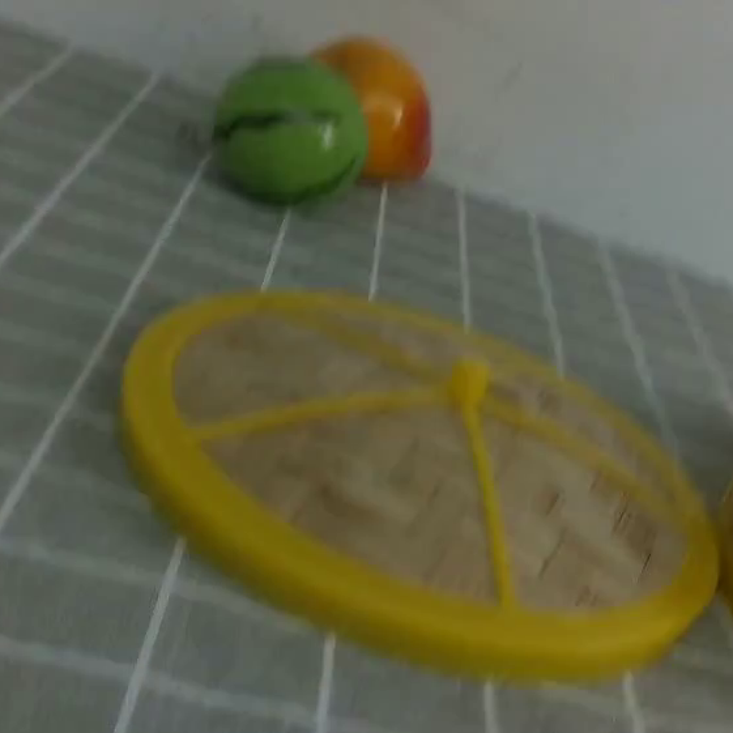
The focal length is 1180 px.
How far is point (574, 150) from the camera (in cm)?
74.2
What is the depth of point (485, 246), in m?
0.668
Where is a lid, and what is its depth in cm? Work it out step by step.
Location: (422, 488)
Endpoints: (125, 376), (710, 596)
Span in pixels = √((710 − 125)² + (596 − 376)²) = 625 px
True span ≈ 20.1 cm
Depth = focal length × true span / span in pixels = 1180 × 20.1 / 625 = 37.9 cm
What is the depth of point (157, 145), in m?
0.596
